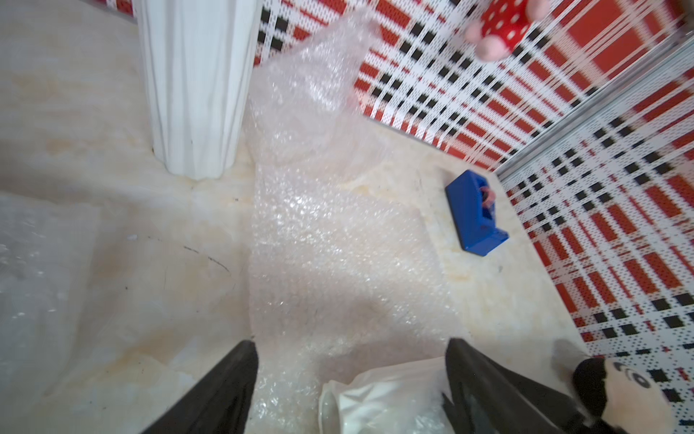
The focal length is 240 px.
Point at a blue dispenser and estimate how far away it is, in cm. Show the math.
Pixel: (480, 235)
Edge pixels: (459, 176), (489, 251)
Apparent size = sqrt((489 - 459)^2 + (251 - 176)^2) = 81 px
Real size: about 15.5 cm
Depth = focal length * real size / apparent size = 240 * 15.5 / 81 = 45.9 cm
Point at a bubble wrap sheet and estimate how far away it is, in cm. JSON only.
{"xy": [350, 300], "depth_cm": 29.5}
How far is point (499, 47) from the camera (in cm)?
38.2
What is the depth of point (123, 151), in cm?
25.0
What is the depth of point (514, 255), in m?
0.558
